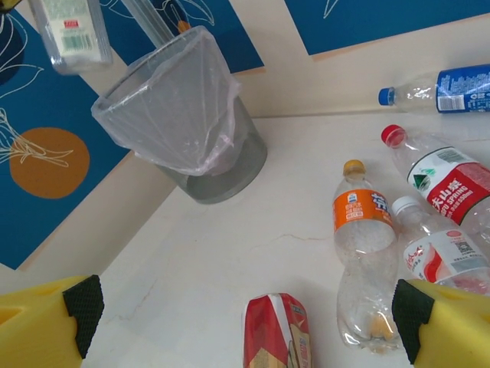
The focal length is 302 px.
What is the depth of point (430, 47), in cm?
45.3
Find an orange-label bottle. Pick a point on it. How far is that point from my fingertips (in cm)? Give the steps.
Where the fingertips would meet: pixel (247, 291), depth ≈ 9.4 cm
Orange-label bottle: pixel (363, 238), depth ≈ 33.8 cm
Ahead = object depth - fingertip depth = 33.8 - 9.4 = 24.4 cm
Right of the fingertips ≈ 13.4 cm
Down from the fingertips ≈ 2.7 cm
Distance = sqrt(ahead^2 + right^2 + down^2) = sqrt(24.4^2 + 13.4^2 + 2.7^2) = 28.0 cm
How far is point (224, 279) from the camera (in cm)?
49.0
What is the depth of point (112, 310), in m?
0.592
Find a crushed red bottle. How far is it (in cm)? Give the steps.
Location: (275, 330)
Opposite edges: (243, 330), (308, 330)
Apparent size = 308 - 243 = 65 px
Physical size ≈ 7.4 cm
Distance from the camera = focal length * physical size / apparent size = 302 * 7.4 / 65 = 34.4 cm
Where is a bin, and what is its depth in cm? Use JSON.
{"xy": [184, 115], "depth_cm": 49.5}
